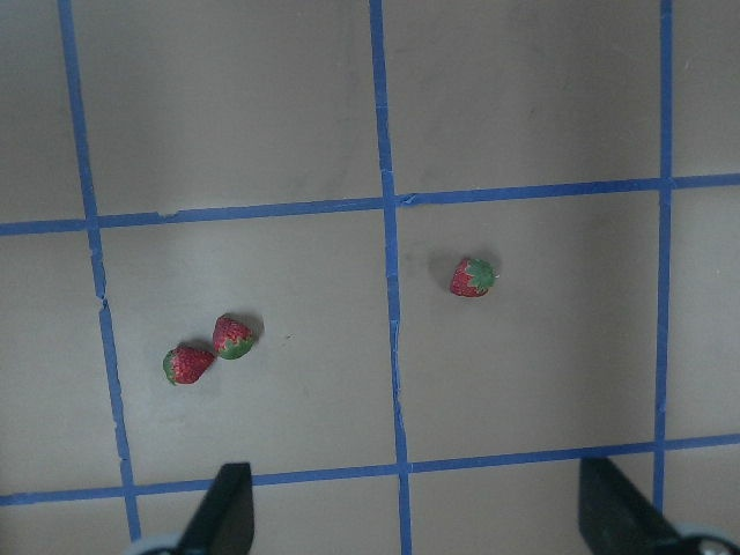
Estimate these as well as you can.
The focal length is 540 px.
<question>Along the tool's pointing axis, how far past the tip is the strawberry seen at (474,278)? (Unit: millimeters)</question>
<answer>276 millimeters more.</answer>
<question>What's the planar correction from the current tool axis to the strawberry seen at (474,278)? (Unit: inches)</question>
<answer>Go 2.6 inches right and 1.2 inches up.</answer>
